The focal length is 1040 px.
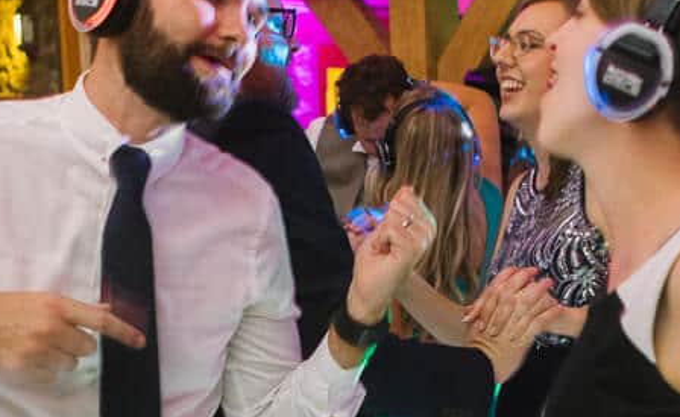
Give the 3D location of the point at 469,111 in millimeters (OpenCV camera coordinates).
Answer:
(573, -424, 4569)

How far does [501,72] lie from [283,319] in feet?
3.75

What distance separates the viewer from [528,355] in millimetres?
2281

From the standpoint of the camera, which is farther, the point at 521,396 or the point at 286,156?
the point at 521,396

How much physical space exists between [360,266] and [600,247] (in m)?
0.85

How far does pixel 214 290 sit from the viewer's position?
1657 mm

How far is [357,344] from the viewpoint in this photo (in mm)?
1593

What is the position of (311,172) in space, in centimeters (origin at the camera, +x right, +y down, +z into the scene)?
(-5, -6, 186)

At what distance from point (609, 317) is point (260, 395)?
2.47 ft

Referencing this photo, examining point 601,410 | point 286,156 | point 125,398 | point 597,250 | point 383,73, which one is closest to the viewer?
point 601,410

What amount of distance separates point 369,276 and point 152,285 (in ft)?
1.07

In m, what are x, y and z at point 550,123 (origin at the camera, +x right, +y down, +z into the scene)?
(0.27, -0.11, 1.30)

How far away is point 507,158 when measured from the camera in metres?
5.23

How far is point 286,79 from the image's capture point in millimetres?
2030

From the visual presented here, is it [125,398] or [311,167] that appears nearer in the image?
[125,398]

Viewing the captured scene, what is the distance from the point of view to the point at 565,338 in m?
2.21

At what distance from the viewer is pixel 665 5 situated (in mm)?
1136

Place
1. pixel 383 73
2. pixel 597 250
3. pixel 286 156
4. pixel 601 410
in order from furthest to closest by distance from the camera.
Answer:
pixel 383 73, pixel 597 250, pixel 286 156, pixel 601 410

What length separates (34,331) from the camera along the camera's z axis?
4.20ft

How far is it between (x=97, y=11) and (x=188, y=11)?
0.44 ft

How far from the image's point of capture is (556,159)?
254 cm

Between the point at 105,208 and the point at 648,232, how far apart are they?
2.71ft

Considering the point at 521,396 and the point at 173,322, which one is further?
the point at 521,396
